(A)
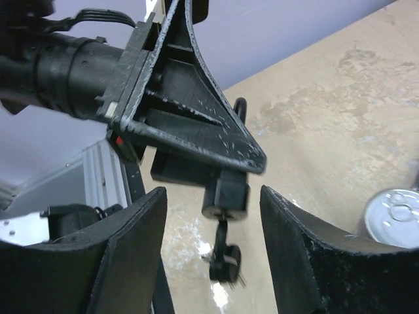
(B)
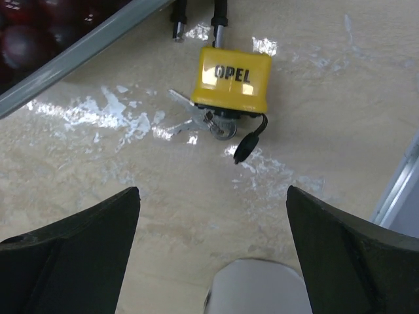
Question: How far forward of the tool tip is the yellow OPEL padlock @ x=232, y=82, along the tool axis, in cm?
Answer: 5.5 cm

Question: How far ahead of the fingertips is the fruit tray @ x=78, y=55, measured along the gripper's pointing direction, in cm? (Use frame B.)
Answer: 3.2 cm

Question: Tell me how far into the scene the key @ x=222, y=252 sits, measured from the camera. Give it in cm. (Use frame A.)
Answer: 16.0 cm

